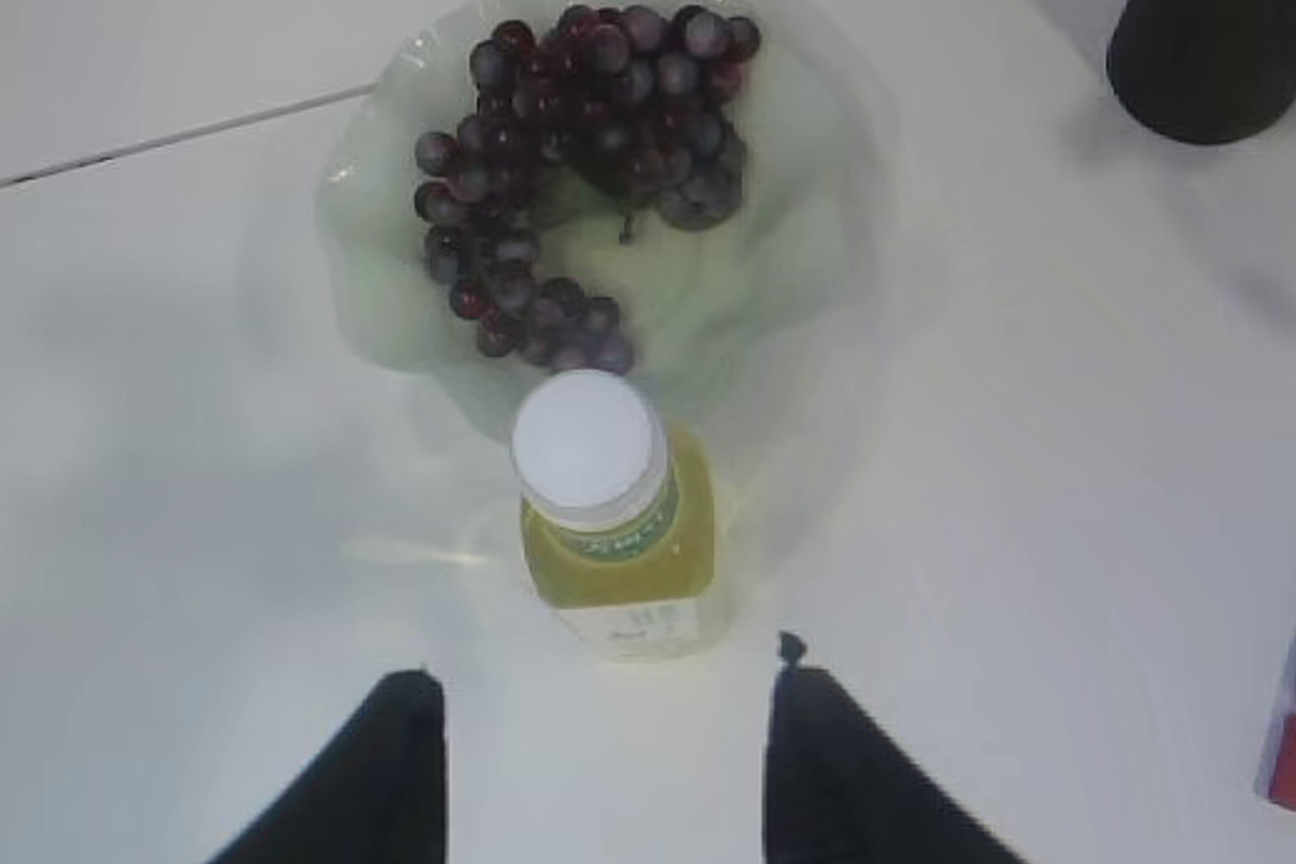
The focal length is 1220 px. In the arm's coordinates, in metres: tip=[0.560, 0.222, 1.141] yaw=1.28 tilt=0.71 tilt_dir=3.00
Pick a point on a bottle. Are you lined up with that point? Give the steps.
Bottle: at (620, 533)
Going straight down, the gripper lands at: (717, 833)
Gap right in the picture ≈ -0.019 m
Gap up in the picture ≈ 0.076 m
Picture right, in the arm's axes = (cos(yaw), sin(yaw)) = (cos(1.28), sin(1.28)) = (0.287, 0.958)
Picture up, in the arm's axes = (-sin(yaw), cos(yaw)) = (-0.958, 0.287)
Move = gap right · picture right + gap up · picture up = -0.019 · (0.287, 0.958) + 0.076 · (-0.958, 0.287) = (-0.078, 0.004) m
Goal = tip + move = (0.560, 0.222) + (-0.078, 0.004) = (0.482, 0.226) m
Length of the move = √((-0.078)² + 0.004²) = 0.078 m
Lined up (within 0.02 m)? 0.078 ≥ 0.02, so no
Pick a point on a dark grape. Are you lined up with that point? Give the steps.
Dark grape: at (493, 71)
Going straight down, the gripper lands at: (717, 833)
Gap right in the picture ≈ -0.082 m
Gap up in the picture ≈ 0.302 m
Picture right, in the arm's axes = (cos(yaw), sin(yaw)) = (cos(1.28), sin(1.28)) = (0.287, 0.958)
Picture up, in the arm's axes = (-sin(yaw), cos(yaw)) = (-0.958, 0.287)
Move = gap right · picture right + gap up · picture up = -0.082 · (0.287, 0.958) + 0.302 · (-0.958, 0.287) = (-0.313, 0.008) m
Goal = tip + move = (0.560, 0.222) + (-0.313, 0.008) = (0.247, 0.230) m
Length of the move = √((-0.313)² + 0.008²) = 0.313 m
Lined up (within 0.02 m)? 0.313 ≥ 0.02, so no
